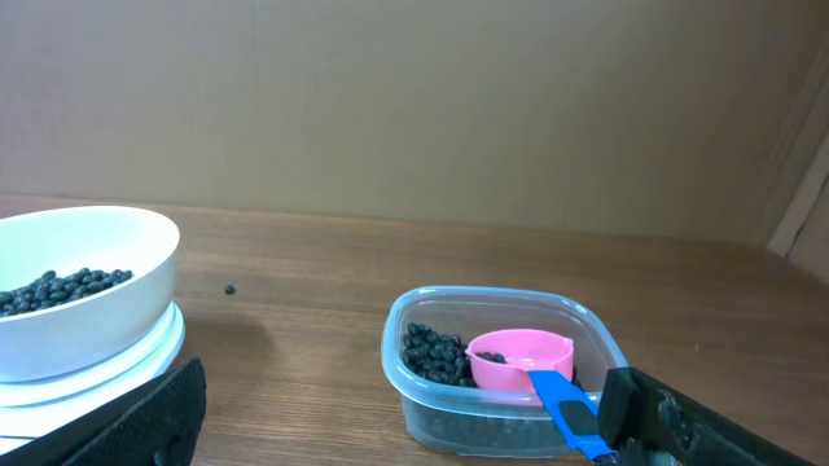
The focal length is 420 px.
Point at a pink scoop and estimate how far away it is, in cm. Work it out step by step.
Pixel: (536, 350)
Endpoints: (470, 360), (571, 360)
Size in the image = 571 − 470 = 101 px
Physical size ≈ 7.2 cm
Distance = focal length × physical size ÷ size in the image = 420 × 7.2 ÷ 101 = 29.9 cm
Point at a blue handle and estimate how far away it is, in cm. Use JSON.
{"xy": [557, 392], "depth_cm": 23.2}
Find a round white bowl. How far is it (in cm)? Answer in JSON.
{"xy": [65, 337], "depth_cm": 25.1}
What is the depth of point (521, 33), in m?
0.53
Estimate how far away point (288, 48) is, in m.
0.54
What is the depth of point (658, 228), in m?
0.64
